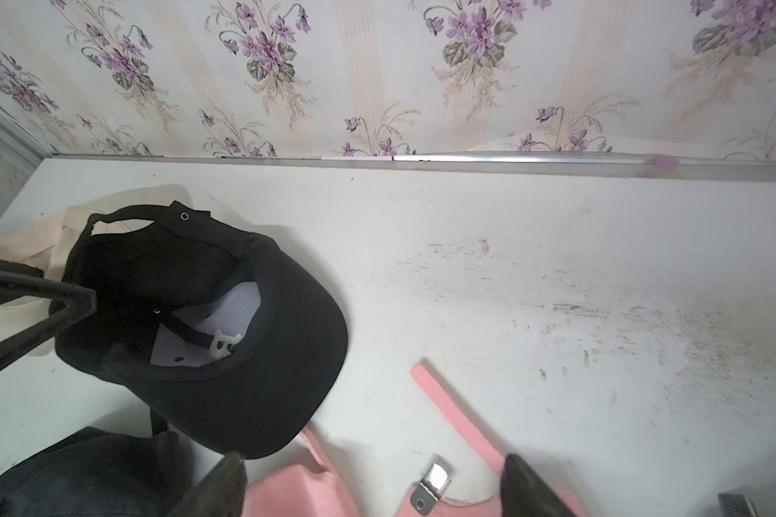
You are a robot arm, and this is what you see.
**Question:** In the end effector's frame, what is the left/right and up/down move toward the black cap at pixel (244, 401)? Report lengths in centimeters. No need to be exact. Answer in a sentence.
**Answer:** It's 11 centimeters to the left and 13 centimeters down in the gripper's frame.

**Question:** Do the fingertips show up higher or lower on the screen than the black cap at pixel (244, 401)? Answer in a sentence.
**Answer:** In the image, the fingertips appear lower than the black cap at pixel (244, 401).

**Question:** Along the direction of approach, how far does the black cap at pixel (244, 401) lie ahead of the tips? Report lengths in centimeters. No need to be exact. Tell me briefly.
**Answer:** 16 centimeters or so.

